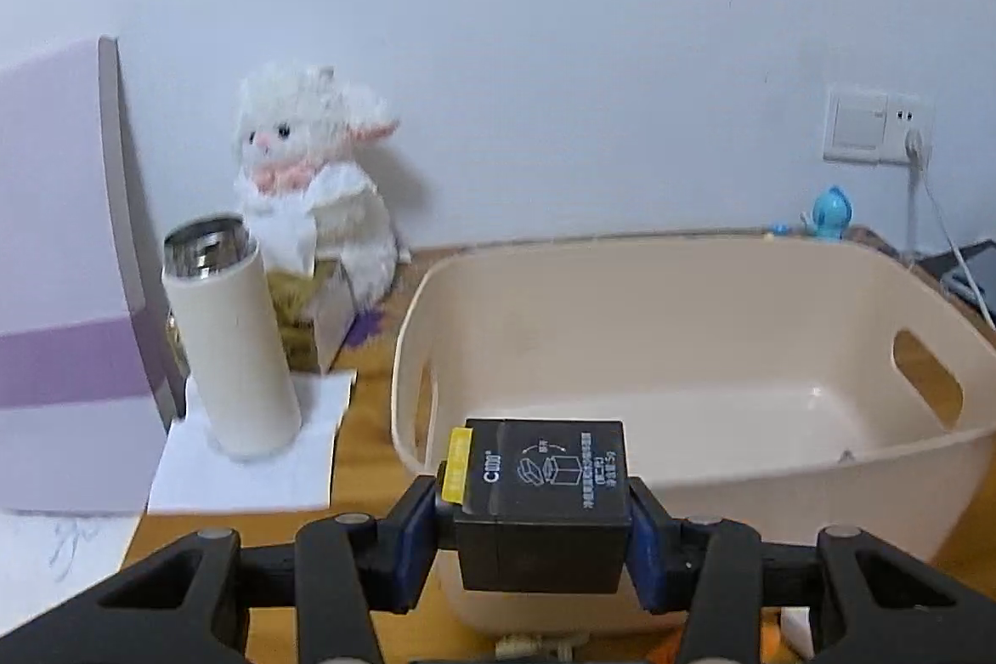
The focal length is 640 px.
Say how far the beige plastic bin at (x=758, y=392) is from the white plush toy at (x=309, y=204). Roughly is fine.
383 mm

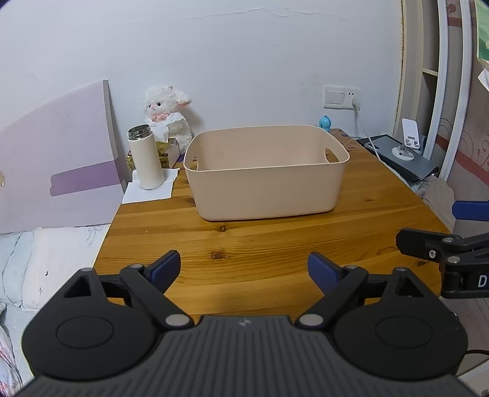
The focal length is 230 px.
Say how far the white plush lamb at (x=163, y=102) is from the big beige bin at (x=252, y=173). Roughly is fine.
451 mm

